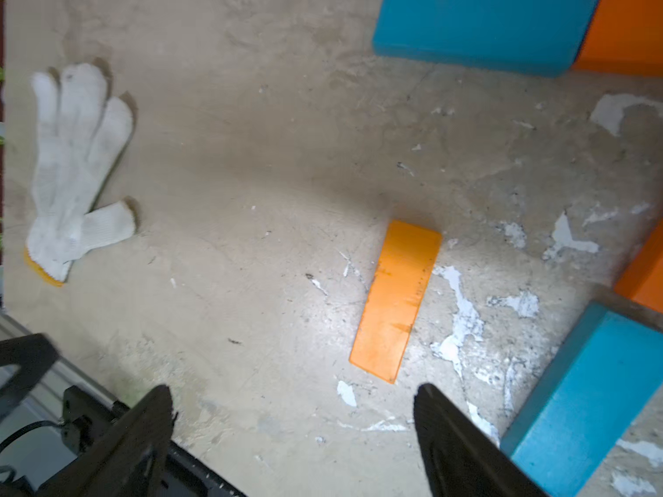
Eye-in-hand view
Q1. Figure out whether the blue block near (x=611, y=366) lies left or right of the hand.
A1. right

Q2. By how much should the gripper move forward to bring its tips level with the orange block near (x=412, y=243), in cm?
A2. 8.0 cm

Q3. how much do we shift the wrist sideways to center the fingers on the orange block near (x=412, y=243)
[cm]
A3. right: 6.5 cm

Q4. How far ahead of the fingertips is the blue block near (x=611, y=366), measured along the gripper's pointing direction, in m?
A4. 0.033 m

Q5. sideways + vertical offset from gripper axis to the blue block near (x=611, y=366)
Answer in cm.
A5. right: 14.3 cm and down: 2.2 cm

